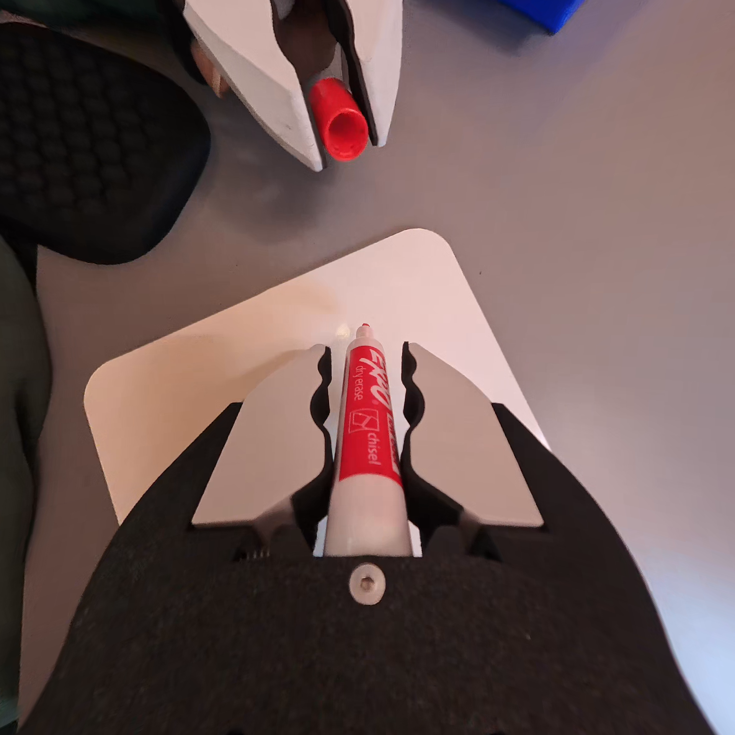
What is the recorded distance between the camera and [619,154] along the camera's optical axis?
18.2 centimetres

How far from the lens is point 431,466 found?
7.4 centimetres

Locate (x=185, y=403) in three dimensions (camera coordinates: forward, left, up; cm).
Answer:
(17.8, 10.5, -2.1)

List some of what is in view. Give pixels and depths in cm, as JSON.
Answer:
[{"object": "red marker", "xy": [368, 429], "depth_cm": 8.2}, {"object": "whiteboard", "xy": [238, 358], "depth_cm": 18.0}]

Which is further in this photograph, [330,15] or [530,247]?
[530,247]

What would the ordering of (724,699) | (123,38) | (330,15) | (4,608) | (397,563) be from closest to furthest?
(397,563)
(330,15)
(724,699)
(4,608)
(123,38)

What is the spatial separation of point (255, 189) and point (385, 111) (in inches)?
4.63

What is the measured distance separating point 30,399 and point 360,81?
234mm

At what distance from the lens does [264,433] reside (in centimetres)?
8.3

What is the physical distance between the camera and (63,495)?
0.176m

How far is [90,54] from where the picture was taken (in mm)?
190

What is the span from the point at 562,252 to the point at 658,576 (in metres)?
0.175

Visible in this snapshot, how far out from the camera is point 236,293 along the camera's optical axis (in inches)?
7.31

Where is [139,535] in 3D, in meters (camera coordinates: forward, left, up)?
(0.060, 0.045, -0.033)

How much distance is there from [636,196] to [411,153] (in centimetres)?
13.3

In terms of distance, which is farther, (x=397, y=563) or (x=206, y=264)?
(x=206, y=264)

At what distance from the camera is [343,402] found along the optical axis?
10.0 cm

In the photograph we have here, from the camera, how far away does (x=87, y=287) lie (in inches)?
7.54
